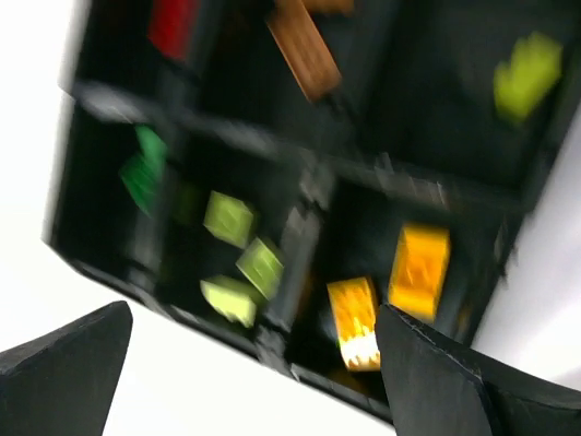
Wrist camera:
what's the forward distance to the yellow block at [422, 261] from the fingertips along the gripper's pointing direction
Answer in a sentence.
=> Counting only the direction the gripper points, the yellow block at [422, 261] is ahead of the jaw tips by 10.9 cm.
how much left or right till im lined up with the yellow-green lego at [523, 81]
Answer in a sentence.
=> Relative to the jaws, the side-to-side position of the yellow-green lego at [523, 81] is 15.3 cm right.
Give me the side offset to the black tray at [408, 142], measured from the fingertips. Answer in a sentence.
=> The left-right offset of the black tray at [408, 142] with respect to the end effector is 10.8 cm right.
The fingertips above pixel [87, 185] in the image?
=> No.
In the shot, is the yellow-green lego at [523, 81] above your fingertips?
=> Yes.
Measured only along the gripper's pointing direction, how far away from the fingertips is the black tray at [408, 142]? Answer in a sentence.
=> The gripper's remaining advance to be level with the black tray at [408, 142] is 18.5 cm.
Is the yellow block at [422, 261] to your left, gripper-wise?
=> No
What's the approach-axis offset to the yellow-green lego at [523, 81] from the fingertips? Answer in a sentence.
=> Measured along the approach axis, the fingertips are short of the yellow-green lego at [523, 81] by 15.7 cm.
